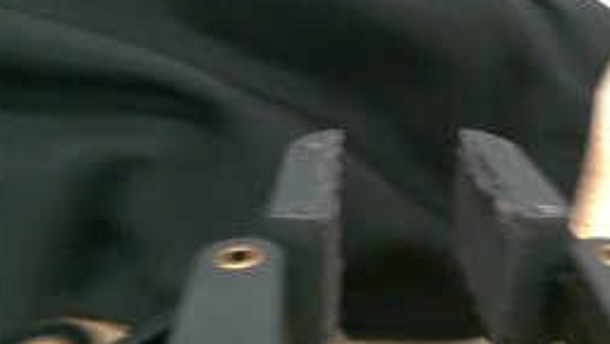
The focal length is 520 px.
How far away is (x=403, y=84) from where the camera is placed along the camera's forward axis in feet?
0.59

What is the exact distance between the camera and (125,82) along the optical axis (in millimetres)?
188

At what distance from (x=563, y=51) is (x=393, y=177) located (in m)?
0.08

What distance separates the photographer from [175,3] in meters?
0.20

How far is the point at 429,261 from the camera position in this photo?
0.16 meters

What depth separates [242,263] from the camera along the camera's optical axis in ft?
0.24

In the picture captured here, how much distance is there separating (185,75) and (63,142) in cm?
4.7

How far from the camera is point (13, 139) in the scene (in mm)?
188

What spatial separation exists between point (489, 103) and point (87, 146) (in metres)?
0.14

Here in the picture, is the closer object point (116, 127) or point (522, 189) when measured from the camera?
point (522, 189)

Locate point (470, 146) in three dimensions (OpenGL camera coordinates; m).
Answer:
(0.031, 0.005, -0.096)

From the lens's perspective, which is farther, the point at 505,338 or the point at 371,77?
the point at 371,77

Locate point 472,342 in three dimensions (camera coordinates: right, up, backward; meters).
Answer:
(0.051, -0.052, -0.156)

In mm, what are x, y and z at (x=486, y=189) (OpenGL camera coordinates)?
(29, -3, -80)

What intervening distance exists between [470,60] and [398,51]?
0.03 metres

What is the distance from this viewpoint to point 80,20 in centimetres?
20.1

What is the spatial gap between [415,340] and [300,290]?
0.10m

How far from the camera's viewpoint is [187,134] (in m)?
0.19

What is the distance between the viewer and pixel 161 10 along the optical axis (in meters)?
0.20

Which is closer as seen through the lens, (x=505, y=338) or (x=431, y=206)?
(x=505, y=338)

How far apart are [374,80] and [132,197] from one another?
0.09 meters
